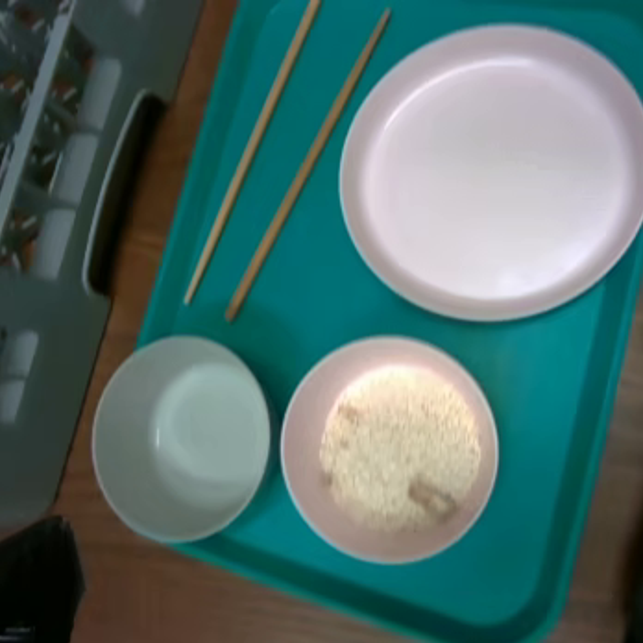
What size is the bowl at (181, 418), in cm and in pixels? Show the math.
Physical span ≈ 12.2 cm
Endpoints: (181, 337), (181, 540)
Span in the image = 540 − 337 = 203 px
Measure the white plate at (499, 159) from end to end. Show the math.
Physical span ≈ 18.6 cm
Endpoints: (386, 283), (608, 61)
Span in the image = √((608 − 386)² + (283 − 61)²) = 314 px
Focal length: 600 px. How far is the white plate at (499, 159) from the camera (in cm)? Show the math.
Distance = focal length × physical span / span in the image = 600 × 18.6 / 314 = 35.5 cm
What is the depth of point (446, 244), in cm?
37.6
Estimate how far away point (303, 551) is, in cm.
37.7
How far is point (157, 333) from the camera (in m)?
0.416
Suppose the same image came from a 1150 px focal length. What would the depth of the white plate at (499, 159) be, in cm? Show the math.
Distance = focal length × physical span / span in the image = 1150 × 18.6 / 314 = 68.1 cm
